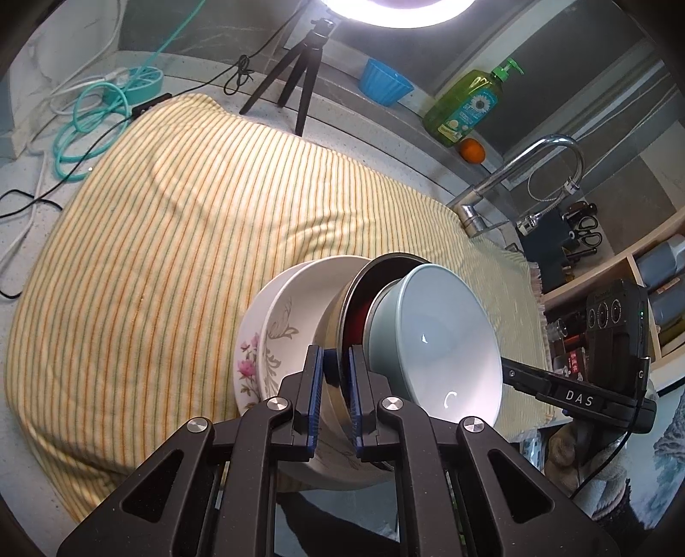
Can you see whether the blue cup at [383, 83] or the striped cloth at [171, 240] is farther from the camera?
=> the blue cup
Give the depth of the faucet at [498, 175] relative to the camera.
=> ~39.1 cm
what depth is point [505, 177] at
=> ~38.6 cm
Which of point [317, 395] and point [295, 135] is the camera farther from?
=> point [295, 135]
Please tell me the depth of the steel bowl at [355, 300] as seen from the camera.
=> ~13.9 cm
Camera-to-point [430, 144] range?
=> ~50.4 cm
